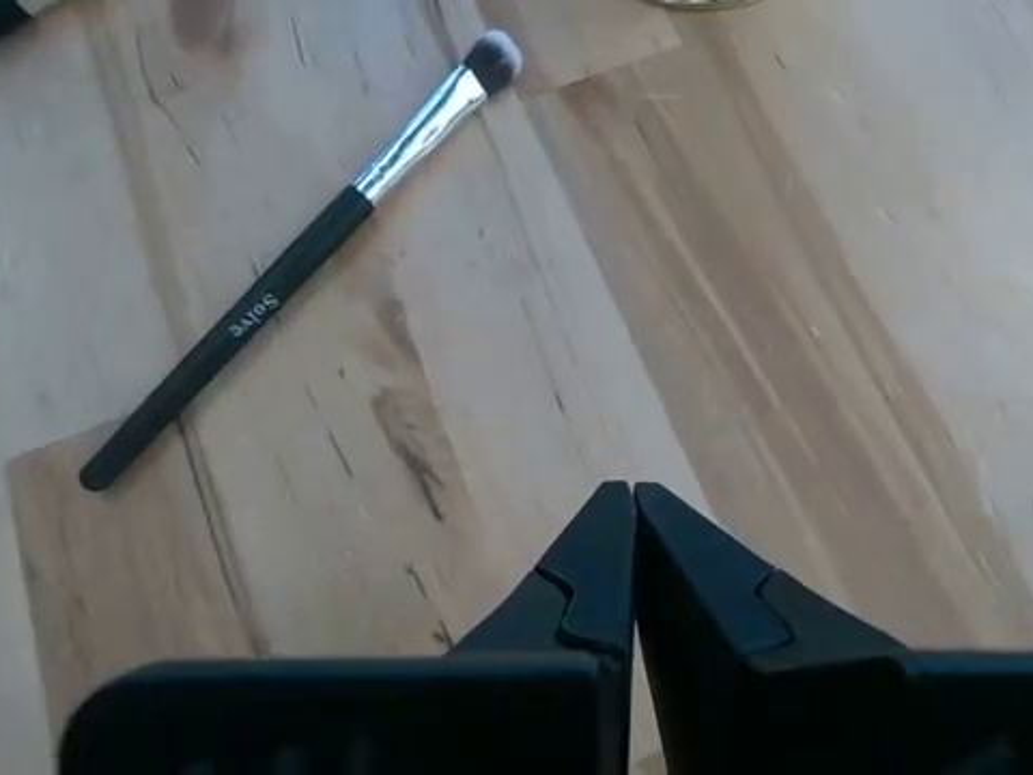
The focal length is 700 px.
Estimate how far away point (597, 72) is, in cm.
17.5
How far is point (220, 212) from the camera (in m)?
0.165
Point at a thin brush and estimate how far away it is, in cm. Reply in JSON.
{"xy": [282, 280], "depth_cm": 15.4}
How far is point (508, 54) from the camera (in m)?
0.171
